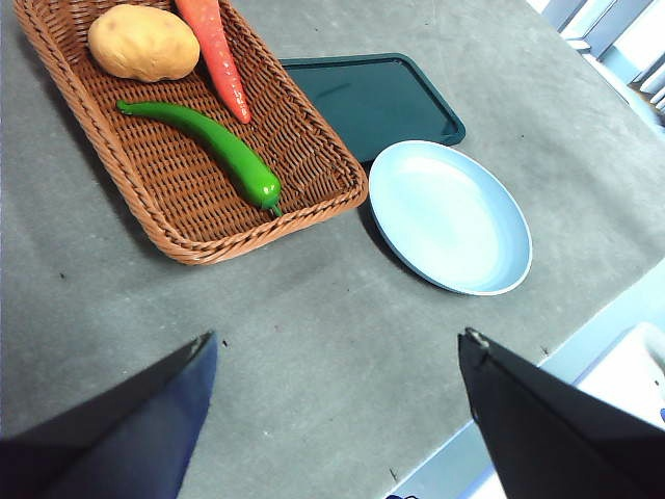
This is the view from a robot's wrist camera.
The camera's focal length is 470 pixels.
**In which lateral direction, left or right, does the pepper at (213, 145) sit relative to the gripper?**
left

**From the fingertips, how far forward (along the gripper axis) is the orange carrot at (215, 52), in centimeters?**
37

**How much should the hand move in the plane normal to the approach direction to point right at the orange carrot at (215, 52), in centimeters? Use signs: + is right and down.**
(-12, -9)

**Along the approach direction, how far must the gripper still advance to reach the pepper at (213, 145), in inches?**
12

